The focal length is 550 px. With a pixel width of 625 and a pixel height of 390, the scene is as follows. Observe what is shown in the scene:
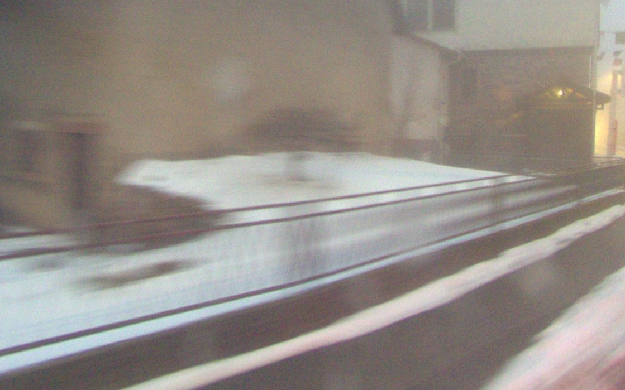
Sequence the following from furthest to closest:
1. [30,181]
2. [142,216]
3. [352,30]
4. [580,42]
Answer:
[580,42] > [352,30] > [30,181] > [142,216]

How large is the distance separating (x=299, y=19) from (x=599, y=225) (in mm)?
6345

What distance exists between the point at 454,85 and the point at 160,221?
19.0 metres

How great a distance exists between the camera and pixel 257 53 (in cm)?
1005

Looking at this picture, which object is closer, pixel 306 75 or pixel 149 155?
pixel 149 155

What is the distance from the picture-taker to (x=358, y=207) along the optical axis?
7.02 metres

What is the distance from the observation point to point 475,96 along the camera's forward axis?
24586 mm

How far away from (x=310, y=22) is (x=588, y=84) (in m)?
15.2

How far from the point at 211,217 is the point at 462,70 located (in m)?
19.3

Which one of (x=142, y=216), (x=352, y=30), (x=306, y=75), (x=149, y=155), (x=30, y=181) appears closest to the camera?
(x=142, y=216)

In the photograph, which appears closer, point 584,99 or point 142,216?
point 142,216

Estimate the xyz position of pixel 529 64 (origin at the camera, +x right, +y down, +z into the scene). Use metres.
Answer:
(8.64, -5.06, 22.85)

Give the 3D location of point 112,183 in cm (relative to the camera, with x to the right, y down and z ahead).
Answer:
(-296, -15, 797)

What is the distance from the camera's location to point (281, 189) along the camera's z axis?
7.49m

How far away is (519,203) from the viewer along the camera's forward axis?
747 cm

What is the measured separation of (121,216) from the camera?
20.1 ft

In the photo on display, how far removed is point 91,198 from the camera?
28.2 ft

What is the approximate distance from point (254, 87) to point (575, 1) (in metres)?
17.0

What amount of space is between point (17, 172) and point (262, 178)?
4948mm

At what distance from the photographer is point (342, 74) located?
12598mm

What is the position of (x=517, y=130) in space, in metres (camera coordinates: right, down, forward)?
(7.74, -2.40, 21.90)

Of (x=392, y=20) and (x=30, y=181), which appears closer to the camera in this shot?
(x=30, y=181)

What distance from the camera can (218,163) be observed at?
8914 mm
